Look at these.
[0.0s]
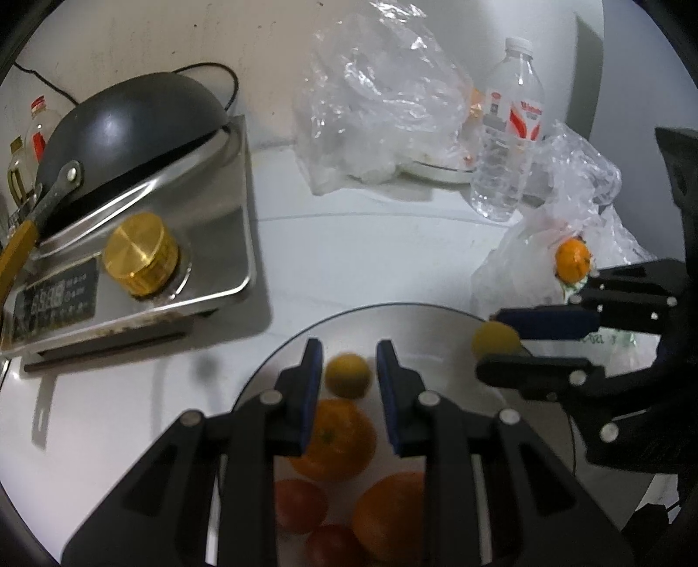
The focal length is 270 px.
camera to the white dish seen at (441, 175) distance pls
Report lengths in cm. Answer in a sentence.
Its depth is about 31.1 centimetres.
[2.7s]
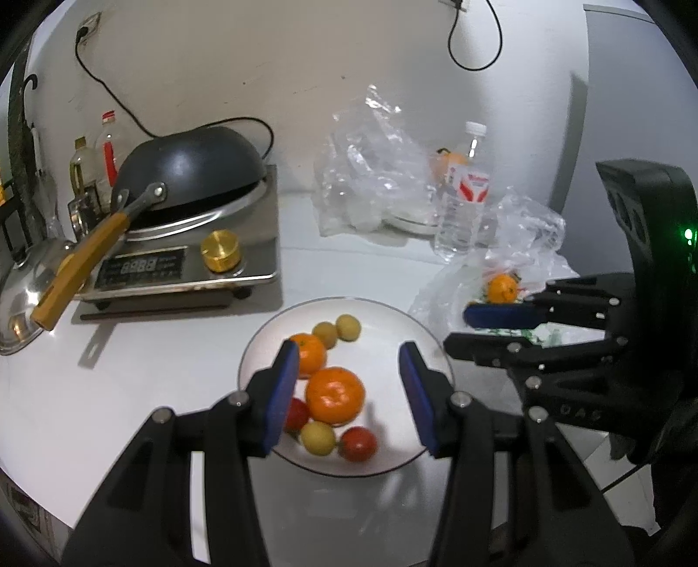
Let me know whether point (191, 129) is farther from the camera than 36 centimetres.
Yep.
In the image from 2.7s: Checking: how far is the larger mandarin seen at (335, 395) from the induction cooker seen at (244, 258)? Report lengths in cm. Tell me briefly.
Close to 16.2 centimetres.
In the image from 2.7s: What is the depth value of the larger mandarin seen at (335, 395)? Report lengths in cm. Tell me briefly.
17.3 centimetres or so.
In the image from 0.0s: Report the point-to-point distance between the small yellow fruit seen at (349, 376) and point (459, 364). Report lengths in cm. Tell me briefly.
Just about 7.1 centimetres.
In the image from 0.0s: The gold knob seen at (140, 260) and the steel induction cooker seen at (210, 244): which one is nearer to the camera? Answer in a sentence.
The gold knob is the nearer one.
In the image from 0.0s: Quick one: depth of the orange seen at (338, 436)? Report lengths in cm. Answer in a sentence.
It's 9.2 centimetres away.
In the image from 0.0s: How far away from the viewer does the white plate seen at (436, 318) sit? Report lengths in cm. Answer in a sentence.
I'd say 14.7 centimetres.
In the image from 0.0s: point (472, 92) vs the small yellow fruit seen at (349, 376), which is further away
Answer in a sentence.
Point (472, 92) is further away.
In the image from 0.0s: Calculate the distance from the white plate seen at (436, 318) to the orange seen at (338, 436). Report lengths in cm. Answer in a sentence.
I'd say 8.7 centimetres.
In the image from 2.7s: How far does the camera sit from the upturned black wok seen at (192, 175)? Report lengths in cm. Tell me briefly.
30.6 centimetres, roughly.
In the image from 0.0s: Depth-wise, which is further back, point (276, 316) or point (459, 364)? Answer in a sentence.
Point (276, 316) is the more distant one.
